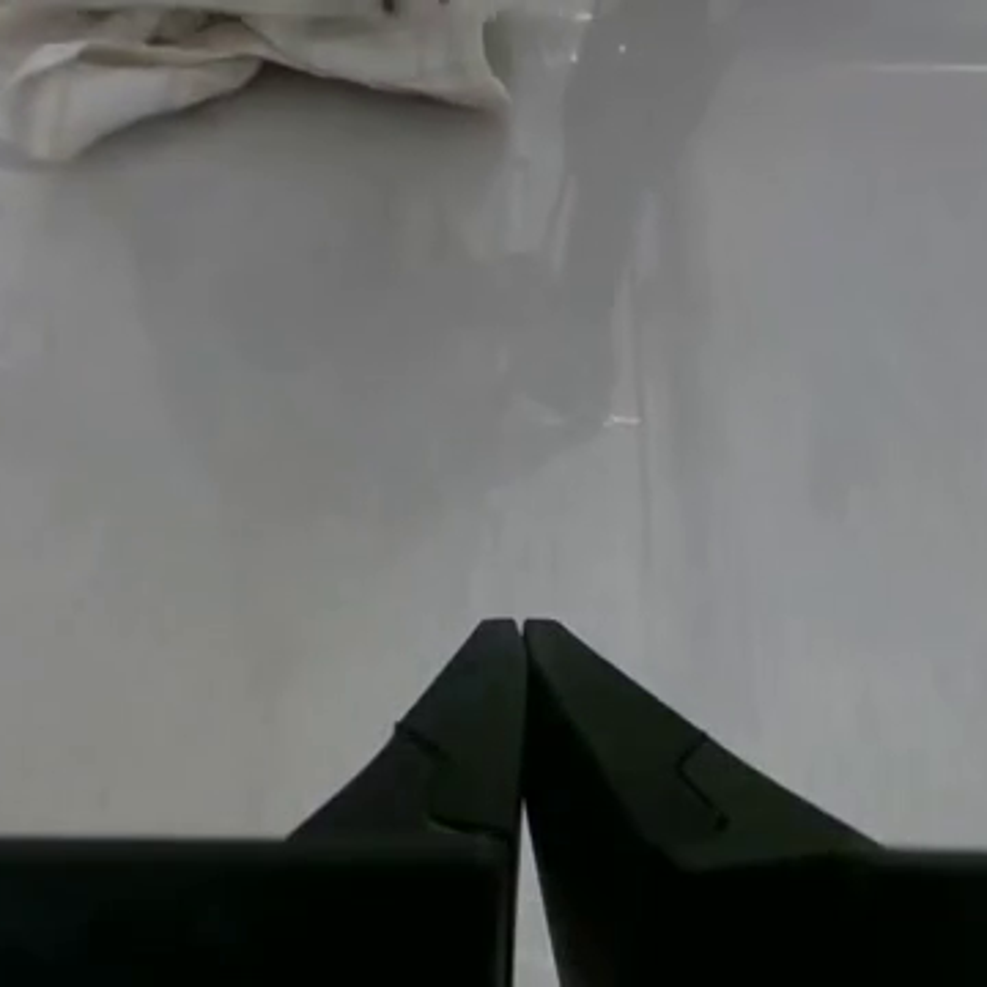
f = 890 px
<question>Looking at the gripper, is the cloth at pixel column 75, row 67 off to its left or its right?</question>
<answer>Left</answer>
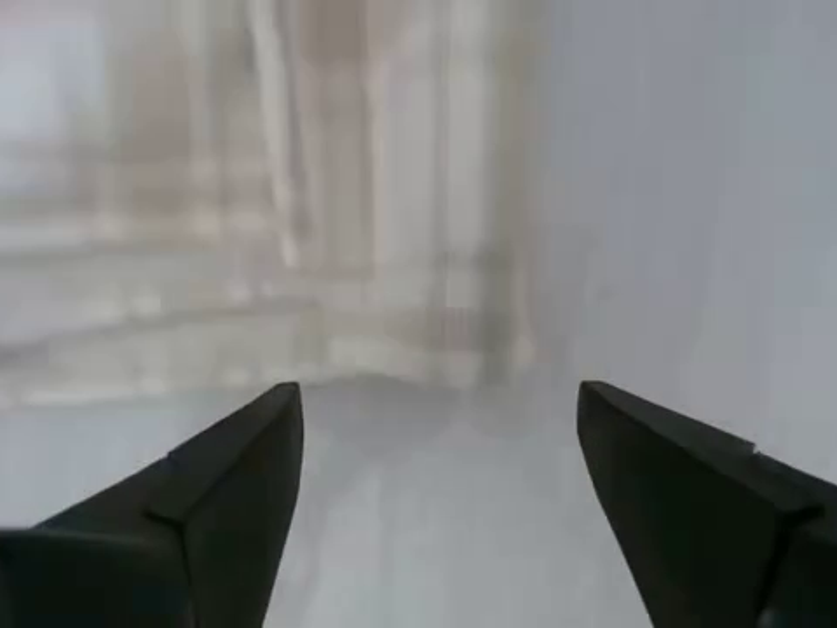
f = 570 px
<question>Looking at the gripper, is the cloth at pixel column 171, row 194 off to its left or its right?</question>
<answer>Left</answer>
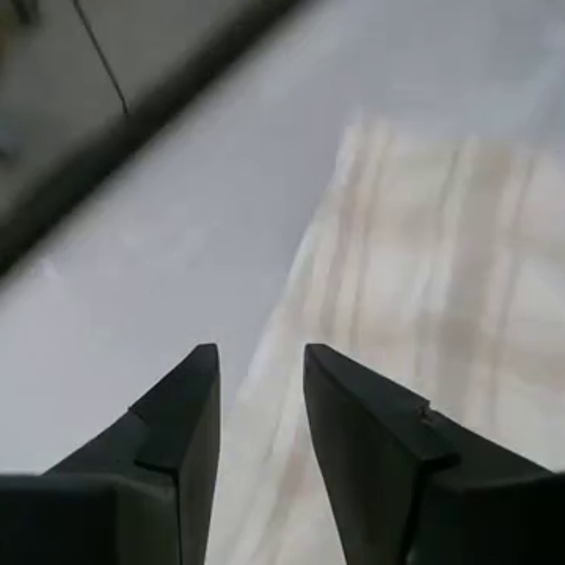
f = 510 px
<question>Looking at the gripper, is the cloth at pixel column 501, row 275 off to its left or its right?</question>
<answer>Right</answer>
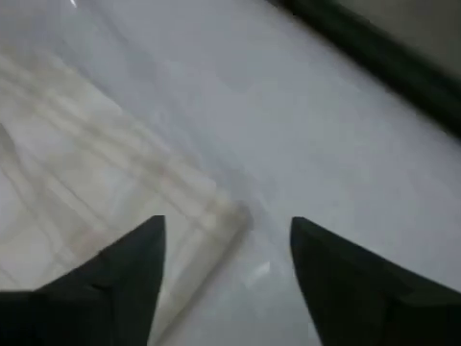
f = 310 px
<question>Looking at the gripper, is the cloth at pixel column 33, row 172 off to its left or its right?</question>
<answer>Left</answer>
